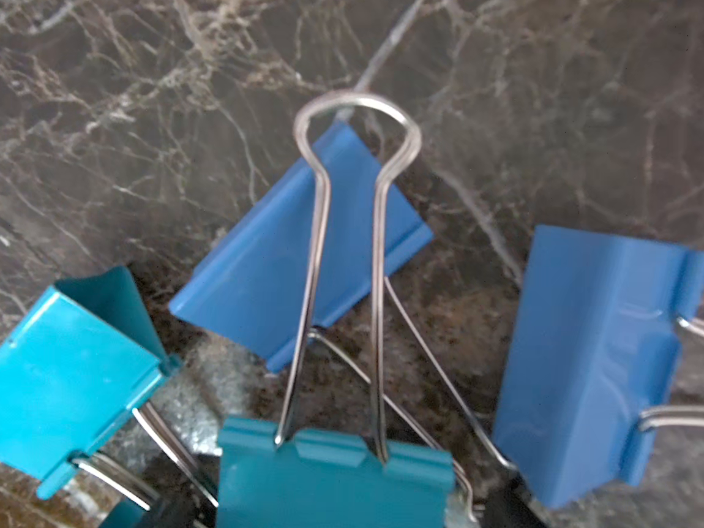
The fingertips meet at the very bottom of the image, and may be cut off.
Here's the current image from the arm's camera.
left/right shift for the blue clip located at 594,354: 0.048 metres to the right
